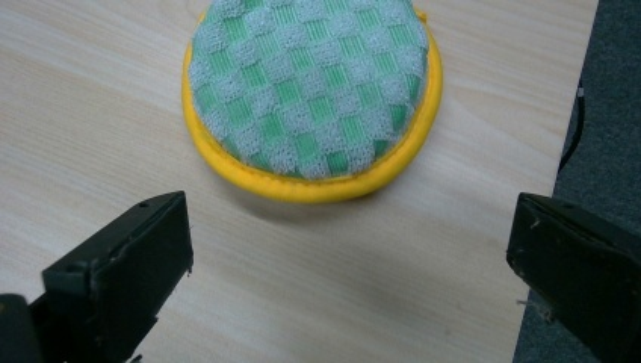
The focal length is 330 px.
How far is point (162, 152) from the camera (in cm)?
15.8
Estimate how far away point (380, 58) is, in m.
0.133
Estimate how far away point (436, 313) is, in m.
0.139
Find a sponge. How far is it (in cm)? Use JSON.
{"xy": [312, 79], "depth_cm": 13.2}
